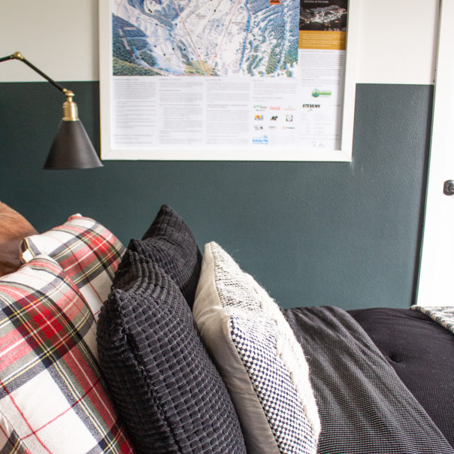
Query: Which one's nearer, the white textured pillow at (259, 373) or the spot at pixel (389, 70)?
Result: the white textured pillow at (259, 373)
Query: Find the depth of the spot at pixel (279, 128). In centimetres, please. Round it. Write numbers in words.
Result: two hundred fifty-seven centimetres
Query: is the dark gray waffle knit pillow at (173, 409) more distant from the lens than the white picture frame at (177, 140)
Write 1 for yes and 0 for no.
Result: 0
Query: How far off is the framed ski trail map at (227, 44) from whoever took this picture in centimetres? Round it. Write numbers in words.
Result: two hundred fifty centimetres
Query: Find the depth of the spot at pixel (292, 116). In centimetres, please. Round it. Write numbers in words.
Result: two hundred fifty-six centimetres
Query: The spot at pixel (295, 110) is how far from the camera in centimetres? Round it. Write numbers in words.
Result: two hundred fifty-six centimetres
